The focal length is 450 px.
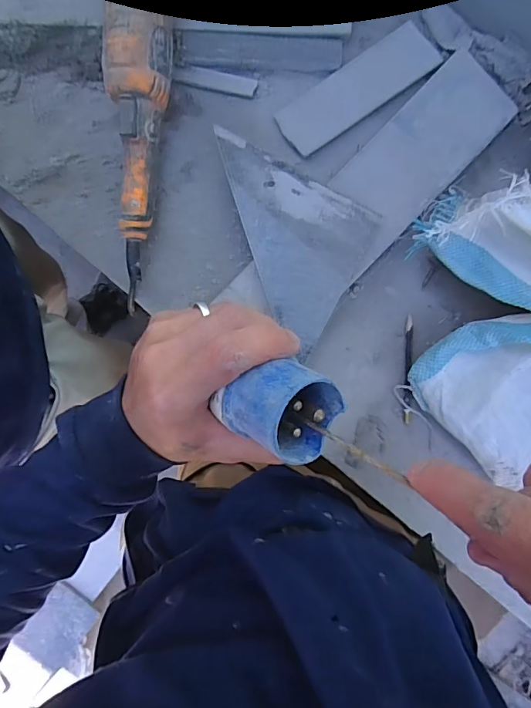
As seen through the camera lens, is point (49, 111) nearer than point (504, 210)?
No

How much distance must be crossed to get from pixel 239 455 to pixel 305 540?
0.141 meters

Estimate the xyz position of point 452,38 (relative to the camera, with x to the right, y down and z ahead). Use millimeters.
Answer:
(203, -341, 492)

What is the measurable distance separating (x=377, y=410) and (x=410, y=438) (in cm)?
5.3

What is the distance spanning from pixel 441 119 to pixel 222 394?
42.4cm

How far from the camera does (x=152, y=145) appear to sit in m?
0.454

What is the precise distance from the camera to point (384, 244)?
49.8cm

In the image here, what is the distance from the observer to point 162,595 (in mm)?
341

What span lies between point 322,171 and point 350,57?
121 millimetres

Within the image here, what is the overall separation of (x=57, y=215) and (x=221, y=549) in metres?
0.381

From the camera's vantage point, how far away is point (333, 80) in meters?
0.485

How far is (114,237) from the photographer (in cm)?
50.3

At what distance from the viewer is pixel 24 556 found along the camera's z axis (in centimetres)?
27.4

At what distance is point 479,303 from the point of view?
51.0 cm

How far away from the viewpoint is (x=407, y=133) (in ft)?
1.585

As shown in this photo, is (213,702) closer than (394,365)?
Yes

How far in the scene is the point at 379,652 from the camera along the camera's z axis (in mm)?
252

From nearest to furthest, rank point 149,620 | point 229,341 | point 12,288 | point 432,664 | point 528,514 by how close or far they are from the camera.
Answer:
point 528,514
point 229,341
point 432,664
point 149,620
point 12,288

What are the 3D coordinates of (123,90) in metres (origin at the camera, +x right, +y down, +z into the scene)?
(-0.133, -0.246, 0.423)

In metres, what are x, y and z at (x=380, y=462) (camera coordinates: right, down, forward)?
(0.136, 0.128, 0.536)

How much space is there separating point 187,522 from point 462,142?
0.478 metres

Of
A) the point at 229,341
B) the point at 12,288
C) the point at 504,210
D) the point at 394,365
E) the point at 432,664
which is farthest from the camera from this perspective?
the point at 394,365
